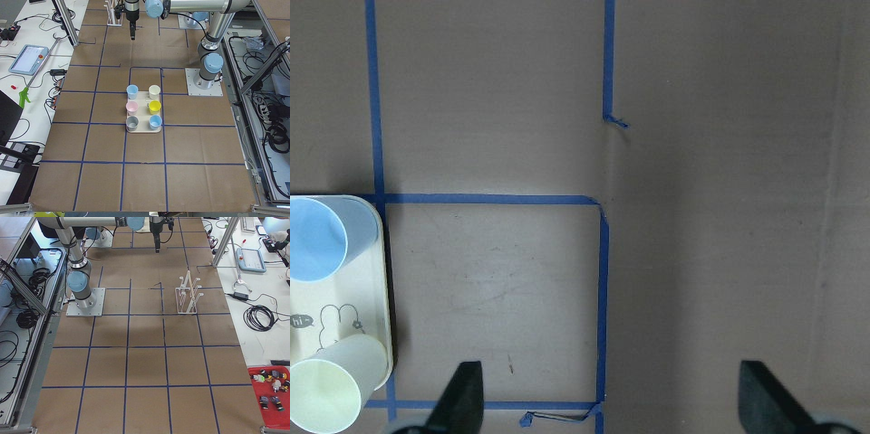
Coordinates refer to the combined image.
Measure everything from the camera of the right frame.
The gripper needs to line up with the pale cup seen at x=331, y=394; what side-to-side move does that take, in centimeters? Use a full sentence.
The off-center distance of the pale cup seen at x=331, y=394 from the gripper centerline is 27.7 cm to the left.
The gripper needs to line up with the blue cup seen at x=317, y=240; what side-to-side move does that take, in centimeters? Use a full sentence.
The off-center distance of the blue cup seen at x=317, y=240 from the gripper centerline is 28.6 cm to the left.
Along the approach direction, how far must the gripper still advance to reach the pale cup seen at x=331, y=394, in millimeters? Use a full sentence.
The fingertips would come level with the pale cup seen at x=331, y=394 after a forward move of 258 mm.
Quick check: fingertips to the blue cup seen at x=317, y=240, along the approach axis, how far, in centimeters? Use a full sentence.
The approach-axis offset between the TCP and the blue cup seen at x=317, y=240 is 27.0 cm.
